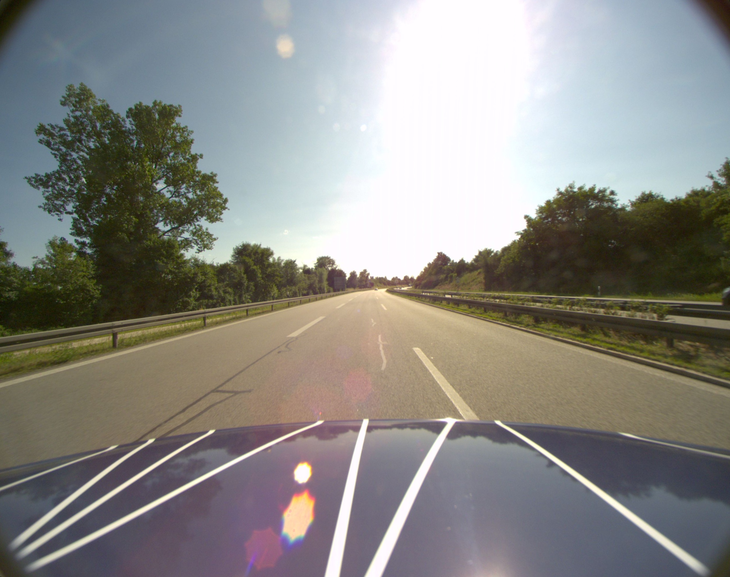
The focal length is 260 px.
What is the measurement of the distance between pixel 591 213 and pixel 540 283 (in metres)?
11.0

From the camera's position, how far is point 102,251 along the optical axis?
3377cm

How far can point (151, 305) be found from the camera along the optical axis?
29.7 metres

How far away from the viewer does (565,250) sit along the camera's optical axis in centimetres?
3525

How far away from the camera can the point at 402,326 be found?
10723 millimetres

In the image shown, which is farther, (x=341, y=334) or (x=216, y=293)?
(x=216, y=293)

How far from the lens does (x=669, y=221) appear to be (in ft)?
79.3

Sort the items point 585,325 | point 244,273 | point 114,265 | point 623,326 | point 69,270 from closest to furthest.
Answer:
point 623,326, point 585,325, point 69,270, point 114,265, point 244,273

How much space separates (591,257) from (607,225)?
411 cm

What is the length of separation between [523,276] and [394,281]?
88.2 feet

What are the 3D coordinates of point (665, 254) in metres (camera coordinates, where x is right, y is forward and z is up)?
(28.34, 24.32, 3.50)

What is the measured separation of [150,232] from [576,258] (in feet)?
189

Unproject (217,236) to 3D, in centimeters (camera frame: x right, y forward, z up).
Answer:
(-2759, 4741, 1006)

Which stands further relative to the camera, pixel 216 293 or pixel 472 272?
pixel 472 272

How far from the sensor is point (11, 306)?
2502 cm

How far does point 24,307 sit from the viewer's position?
23.7m

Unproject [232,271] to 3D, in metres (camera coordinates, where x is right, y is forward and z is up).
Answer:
(-23.38, 44.77, 3.45)

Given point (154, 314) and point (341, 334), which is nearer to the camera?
point (341, 334)

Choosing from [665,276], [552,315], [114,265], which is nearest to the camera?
[552,315]

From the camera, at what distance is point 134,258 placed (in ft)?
111

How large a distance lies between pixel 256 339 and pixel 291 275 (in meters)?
71.9

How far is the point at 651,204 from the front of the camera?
25.1 metres

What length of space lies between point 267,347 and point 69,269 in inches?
1142
